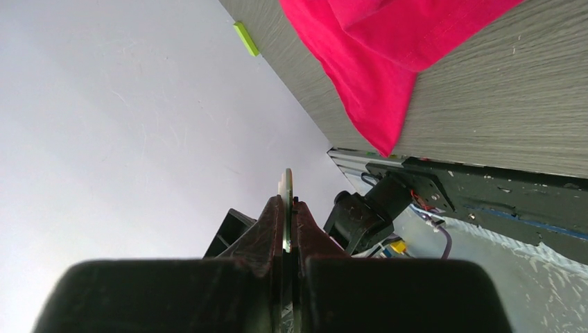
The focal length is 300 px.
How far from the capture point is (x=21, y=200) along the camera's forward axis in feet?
2.10

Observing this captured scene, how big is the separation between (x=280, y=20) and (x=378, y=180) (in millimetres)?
324

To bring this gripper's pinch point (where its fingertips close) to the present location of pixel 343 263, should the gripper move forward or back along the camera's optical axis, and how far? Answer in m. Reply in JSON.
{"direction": "back", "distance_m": 0.116}

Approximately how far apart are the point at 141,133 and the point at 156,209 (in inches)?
7.08

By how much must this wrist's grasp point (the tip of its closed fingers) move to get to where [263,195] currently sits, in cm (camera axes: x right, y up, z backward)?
(-8.0, -5.3, -61.7)

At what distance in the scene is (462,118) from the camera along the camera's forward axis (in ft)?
0.94

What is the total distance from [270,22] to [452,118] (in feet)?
1.09

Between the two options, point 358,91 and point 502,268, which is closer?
point 358,91

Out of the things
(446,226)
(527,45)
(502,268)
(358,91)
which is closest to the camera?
(527,45)

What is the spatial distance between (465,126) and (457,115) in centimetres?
1.4

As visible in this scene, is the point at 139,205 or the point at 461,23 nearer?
the point at 461,23

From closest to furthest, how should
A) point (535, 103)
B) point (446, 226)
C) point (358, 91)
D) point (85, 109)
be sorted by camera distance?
point (535, 103) → point (358, 91) → point (446, 226) → point (85, 109)

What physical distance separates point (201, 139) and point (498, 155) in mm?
607

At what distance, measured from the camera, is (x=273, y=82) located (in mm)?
742

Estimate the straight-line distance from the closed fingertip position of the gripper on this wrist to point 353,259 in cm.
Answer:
11.6

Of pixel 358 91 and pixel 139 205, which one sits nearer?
pixel 358 91

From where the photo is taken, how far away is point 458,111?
284 mm

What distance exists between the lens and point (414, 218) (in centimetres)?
60.2

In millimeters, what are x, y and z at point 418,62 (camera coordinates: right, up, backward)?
(101, 86, -245)

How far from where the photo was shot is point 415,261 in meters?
0.03

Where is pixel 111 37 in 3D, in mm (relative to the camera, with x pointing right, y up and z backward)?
(-405, 288, -654)

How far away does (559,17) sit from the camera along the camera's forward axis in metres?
0.17

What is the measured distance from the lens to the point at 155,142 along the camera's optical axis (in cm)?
69.4

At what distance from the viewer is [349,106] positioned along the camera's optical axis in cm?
40.1

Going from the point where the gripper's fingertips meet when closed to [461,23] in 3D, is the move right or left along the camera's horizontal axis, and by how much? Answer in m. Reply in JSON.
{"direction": "right", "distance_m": 0.119}

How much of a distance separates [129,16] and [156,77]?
139mm

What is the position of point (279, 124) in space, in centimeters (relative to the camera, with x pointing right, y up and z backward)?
(-4.2, 10.9, -76.0)
